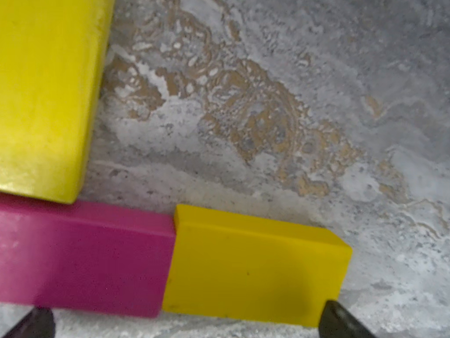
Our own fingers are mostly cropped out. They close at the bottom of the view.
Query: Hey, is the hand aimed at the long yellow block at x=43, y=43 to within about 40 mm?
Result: No
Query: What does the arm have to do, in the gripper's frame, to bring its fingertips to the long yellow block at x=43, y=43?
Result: Left 39 mm / up 77 mm / forward 16 mm
